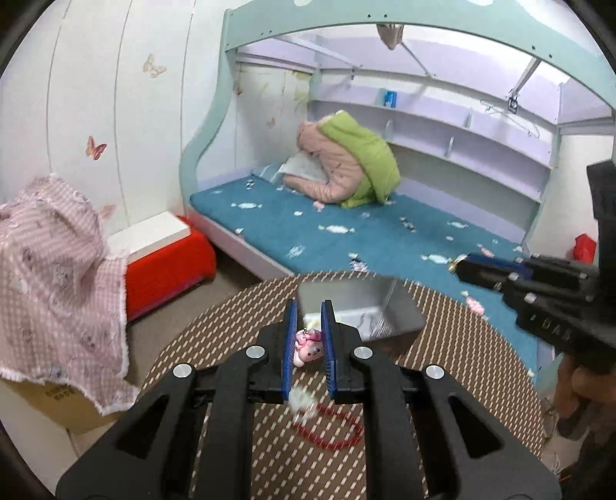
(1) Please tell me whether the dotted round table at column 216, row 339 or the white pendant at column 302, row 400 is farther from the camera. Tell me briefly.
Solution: Farther: the dotted round table
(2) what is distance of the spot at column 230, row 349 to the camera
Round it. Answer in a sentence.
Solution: Its depth is about 0.27 m.
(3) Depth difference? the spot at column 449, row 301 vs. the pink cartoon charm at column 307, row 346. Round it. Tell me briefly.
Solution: By about 0.25 m.
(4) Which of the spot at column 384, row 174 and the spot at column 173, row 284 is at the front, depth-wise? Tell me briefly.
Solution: The spot at column 173, row 284.
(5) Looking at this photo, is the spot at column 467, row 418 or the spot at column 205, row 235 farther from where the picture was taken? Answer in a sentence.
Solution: The spot at column 205, row 235 is farther.
